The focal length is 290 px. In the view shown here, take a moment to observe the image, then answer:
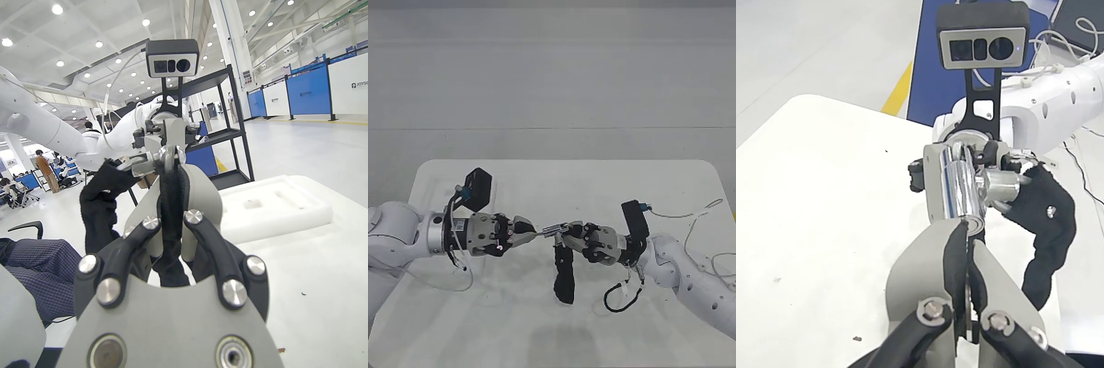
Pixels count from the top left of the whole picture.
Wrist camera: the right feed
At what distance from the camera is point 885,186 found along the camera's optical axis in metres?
0.56

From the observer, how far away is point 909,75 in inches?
94.15

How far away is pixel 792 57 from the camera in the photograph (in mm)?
2278

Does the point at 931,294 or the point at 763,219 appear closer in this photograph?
the point at 931,294

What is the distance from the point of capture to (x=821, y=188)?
538 mm

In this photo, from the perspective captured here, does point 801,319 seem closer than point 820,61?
Yes

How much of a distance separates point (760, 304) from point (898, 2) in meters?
3.91

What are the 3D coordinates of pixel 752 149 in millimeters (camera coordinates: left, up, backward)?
(296, 58, -581)

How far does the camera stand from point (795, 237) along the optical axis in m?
0.45

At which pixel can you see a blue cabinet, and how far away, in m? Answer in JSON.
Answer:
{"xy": [939, 92], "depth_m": 1.194}

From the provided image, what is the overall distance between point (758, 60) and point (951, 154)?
237.0cm

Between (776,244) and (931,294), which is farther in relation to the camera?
(776,244)

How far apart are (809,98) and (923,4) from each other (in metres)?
0.56

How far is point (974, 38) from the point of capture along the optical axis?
22.8 cm

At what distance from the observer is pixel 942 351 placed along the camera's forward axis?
0.259 feet

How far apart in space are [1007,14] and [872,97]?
1.94 meters

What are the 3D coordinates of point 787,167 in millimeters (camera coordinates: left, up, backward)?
(230, 26, -562)

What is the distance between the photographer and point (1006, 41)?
22.7 centimetres
